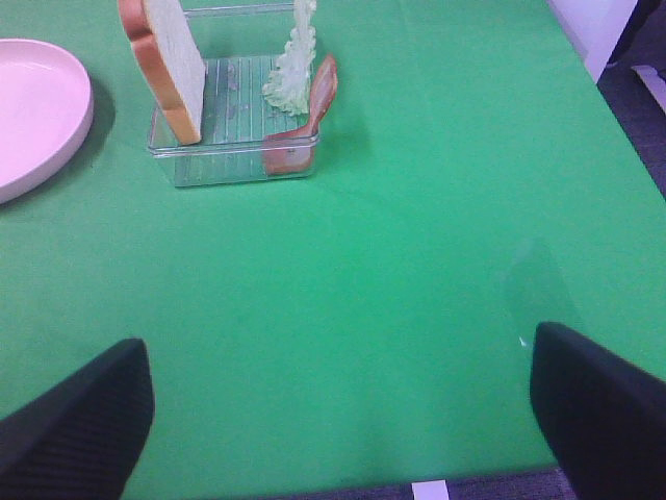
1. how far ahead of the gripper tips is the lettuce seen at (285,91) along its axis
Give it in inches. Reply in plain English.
Ignoring sideways offset, the lettuce seen at (285,91) is ahead of the fingertips along the gripper's pointing direction by 16.2 in.
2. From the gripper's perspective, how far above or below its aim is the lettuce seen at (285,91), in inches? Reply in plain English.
To bring the jaws onto the lettuce seen at (285,91) vertically in the wrist view, the gripper should travel 0.8 in up.
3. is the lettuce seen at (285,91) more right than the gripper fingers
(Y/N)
N
